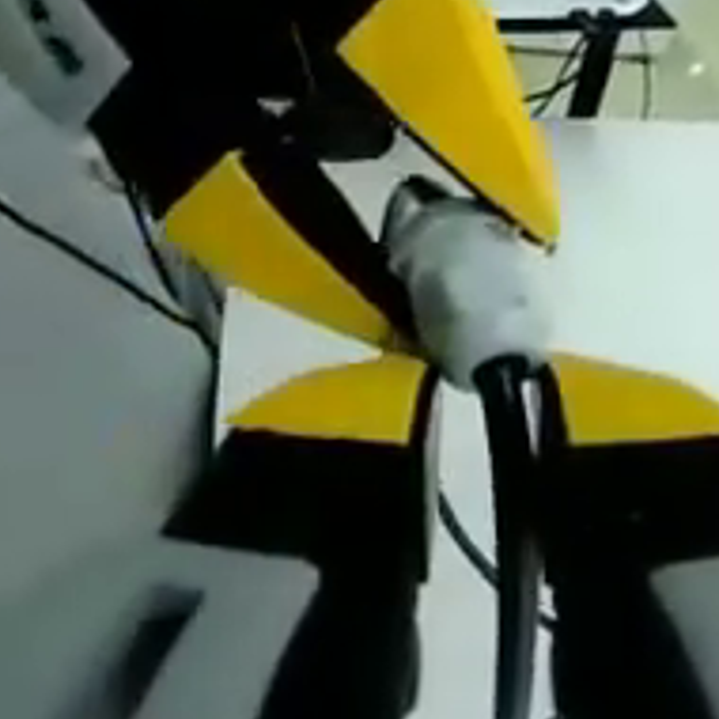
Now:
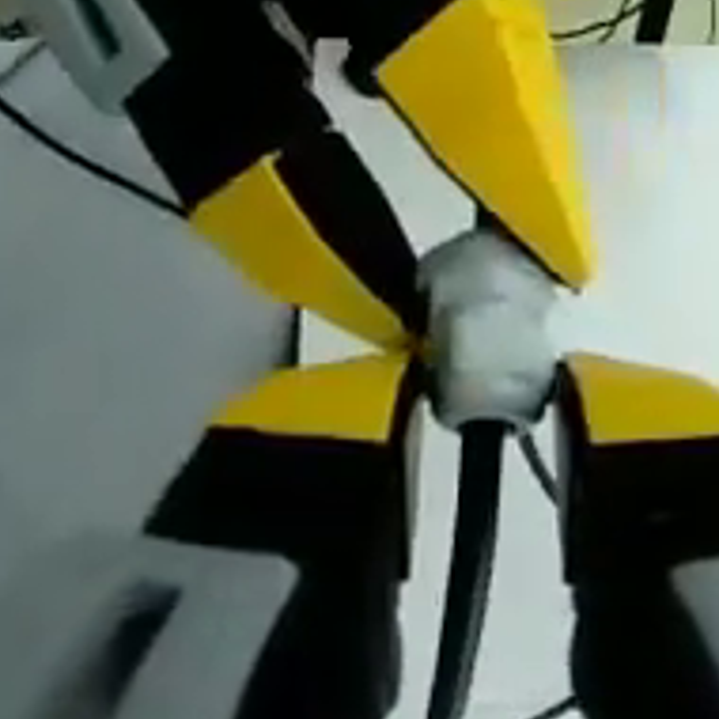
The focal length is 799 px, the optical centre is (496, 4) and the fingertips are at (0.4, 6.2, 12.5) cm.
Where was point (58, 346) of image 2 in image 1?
out of view
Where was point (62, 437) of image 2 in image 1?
out of view
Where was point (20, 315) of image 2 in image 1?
out of view
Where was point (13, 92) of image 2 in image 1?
out of view
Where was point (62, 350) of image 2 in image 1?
out of view
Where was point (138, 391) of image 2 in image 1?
[55, 442]
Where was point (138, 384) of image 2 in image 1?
[55, 434]
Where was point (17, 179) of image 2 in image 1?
out of view
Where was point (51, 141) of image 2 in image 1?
out of view
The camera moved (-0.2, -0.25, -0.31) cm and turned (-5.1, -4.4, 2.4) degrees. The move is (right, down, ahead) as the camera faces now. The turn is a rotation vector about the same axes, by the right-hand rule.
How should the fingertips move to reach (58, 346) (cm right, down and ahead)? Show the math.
Match in image 1: out of view, so can't triangulate
Depth ≈ 26.3 cm
Right of the camera ≈ -17.5 cm
Down from the camera ≈ 13.7 cm
From the fingertips = (right, down, depth) - fingertips = (-17.5, 13.7, 26.3) - (0.4, 6.2, 12.5) = (-17.9, 7.5, 13.8) cm
Between the fingers? no
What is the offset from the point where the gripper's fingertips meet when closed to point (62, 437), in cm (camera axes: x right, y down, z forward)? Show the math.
Match in image 1: out of view, so can't triangulate
Depth ≈ 24.4 cm
Right of the camera ≈ -16.9 cm
Down from the camera ≈ 16.9 cm
From the fingertips = (right, down, depth) - fingertips = (-16.9, 16.9, 24.4) - (0.4, 6.2, 12.5) = (-17.3, 10.7, 11.9) cm
Between the fingers? no
